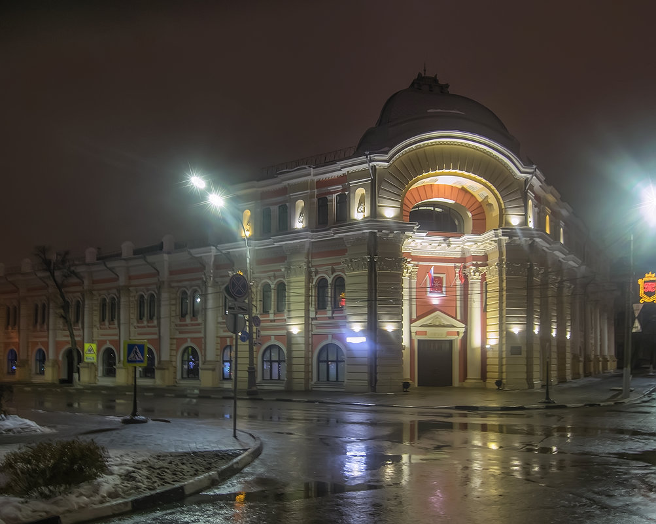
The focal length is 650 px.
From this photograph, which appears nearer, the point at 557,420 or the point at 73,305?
the point at 557,420

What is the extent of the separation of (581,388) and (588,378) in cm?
1248

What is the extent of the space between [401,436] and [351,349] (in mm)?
18371

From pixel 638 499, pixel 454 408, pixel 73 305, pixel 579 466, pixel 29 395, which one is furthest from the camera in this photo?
pixel 73 305

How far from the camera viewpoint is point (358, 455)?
12477 millimetres

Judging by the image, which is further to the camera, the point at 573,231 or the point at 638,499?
the point at 573,231

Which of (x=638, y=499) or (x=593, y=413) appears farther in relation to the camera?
(x=593, y=413)

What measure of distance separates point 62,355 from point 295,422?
3797 centimetres

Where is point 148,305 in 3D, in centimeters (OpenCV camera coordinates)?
(-1257, 307, 4591)

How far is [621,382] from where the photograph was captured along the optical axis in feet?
144

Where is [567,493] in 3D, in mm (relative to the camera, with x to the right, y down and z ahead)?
(3266, 3159, 8930)

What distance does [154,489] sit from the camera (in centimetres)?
870

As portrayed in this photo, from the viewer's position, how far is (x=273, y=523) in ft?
24.8

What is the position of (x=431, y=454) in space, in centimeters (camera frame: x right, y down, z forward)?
(201, 371, 1262)

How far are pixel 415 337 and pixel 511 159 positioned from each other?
11181mm

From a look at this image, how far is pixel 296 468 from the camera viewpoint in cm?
1127

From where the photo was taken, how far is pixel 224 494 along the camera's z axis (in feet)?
29.8

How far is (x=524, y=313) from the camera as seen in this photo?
36.1 m

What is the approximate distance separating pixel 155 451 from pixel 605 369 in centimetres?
5876

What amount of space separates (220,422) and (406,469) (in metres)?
8.50

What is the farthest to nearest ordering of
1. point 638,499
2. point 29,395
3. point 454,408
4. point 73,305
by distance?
point 73,305 → point 29,395 → point 454,408 → point 638,499

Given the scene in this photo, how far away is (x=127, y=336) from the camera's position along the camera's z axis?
153ft

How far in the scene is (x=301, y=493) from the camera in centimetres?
918
